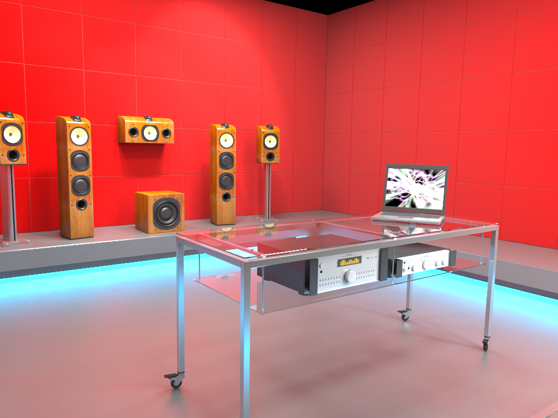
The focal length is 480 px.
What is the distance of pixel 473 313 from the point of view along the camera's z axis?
3.17m

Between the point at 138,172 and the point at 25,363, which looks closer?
the point at 25,363

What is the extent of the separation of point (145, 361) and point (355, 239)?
48.3 inches

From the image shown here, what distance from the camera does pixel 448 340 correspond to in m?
2.71

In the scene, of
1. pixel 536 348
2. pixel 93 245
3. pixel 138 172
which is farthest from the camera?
pixel 138 172

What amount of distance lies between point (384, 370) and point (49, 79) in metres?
3.83

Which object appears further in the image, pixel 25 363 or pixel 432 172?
pixel 432 172

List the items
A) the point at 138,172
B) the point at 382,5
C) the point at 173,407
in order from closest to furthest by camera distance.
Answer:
the point at 173,407, the point at 138,172, the point at 382,5

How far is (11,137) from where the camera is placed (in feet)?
12.4

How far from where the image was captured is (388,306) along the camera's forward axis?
3272mm

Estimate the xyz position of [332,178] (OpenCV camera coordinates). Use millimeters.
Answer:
(689, -399, 6266)

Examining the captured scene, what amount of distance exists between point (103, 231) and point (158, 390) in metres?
2.77

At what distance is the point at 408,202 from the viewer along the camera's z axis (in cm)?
267

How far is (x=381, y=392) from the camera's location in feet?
6.93

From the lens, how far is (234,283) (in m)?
2.05

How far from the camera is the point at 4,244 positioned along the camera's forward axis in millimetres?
3777

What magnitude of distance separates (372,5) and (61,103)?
11.6ft

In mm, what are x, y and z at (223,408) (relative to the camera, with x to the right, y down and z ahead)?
(-224, 810, 1960)

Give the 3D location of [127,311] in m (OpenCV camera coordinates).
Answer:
(-0.97, 0.65, 3.10)

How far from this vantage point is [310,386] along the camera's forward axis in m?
2.16

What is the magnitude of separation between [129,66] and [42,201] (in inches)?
61.0

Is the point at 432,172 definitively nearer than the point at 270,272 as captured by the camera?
No

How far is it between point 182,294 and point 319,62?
15.6 ft
